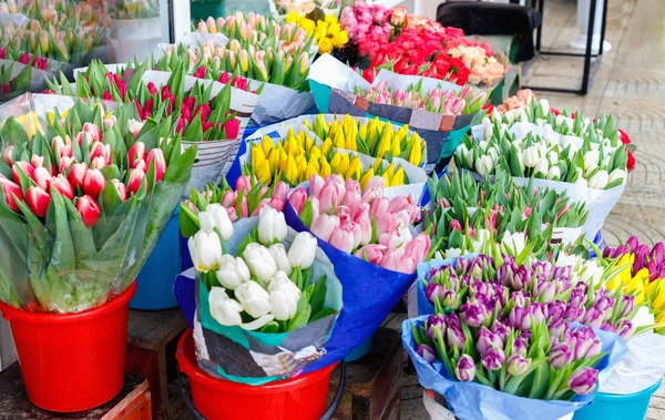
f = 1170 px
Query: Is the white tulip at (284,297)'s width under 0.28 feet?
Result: Yes.
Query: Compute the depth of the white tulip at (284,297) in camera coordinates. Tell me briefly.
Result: The depth is 6.4 feet.
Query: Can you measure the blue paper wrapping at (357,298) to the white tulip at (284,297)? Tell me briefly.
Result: approx 0.7 feet
